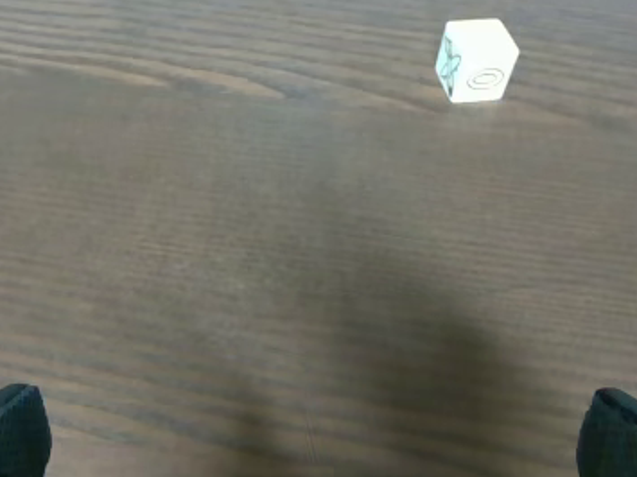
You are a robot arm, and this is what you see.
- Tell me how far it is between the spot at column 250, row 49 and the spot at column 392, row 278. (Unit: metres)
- roughly 0.162 m
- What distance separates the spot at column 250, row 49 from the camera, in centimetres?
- roughly 32.3 cm
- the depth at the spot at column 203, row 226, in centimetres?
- roughly 25.2 cm
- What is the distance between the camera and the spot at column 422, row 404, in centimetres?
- roughly 21.3 cm
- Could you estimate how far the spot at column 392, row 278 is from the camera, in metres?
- roughly 0.242 m
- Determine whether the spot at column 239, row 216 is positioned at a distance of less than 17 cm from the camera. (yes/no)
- no
